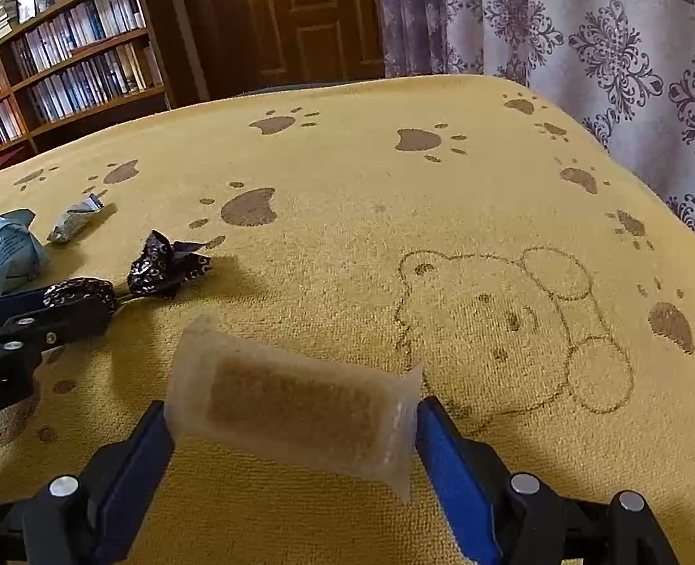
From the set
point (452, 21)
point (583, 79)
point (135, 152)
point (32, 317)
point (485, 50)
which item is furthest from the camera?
point (452, 21)

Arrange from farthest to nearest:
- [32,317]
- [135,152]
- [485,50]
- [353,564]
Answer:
[485,50]
[135,152]
[32,317]
[353,564]

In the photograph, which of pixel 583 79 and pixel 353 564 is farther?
pixel 583 79

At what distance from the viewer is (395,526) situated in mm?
110

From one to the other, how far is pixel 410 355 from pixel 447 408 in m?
0.028

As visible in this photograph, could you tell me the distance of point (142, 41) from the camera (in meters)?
1.195

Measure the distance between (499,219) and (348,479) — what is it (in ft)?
0.534

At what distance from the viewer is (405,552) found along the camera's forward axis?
103 millimetres

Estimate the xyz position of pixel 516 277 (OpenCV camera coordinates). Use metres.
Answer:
(0.082, -0.003, 0.183)

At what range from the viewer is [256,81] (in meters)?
1.516

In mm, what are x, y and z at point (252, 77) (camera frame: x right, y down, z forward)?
(-375, -869, 1504)

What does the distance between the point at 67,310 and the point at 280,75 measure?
63.86 inches

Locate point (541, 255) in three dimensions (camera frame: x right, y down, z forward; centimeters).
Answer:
(10.2, -1.5, 19.3)

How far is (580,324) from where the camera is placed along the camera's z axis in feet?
0.523

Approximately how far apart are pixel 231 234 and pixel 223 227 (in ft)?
0.033

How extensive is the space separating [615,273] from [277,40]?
1.611 meters

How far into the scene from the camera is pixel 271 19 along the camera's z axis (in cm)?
133.4

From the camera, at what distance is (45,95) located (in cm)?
129.4

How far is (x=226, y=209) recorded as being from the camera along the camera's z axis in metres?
0.245

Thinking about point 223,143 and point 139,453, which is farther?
point 223,143

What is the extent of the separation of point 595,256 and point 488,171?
0.097 metres

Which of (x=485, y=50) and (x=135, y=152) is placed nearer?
(x=135, y=152)

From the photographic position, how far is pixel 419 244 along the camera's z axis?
0.674 feet
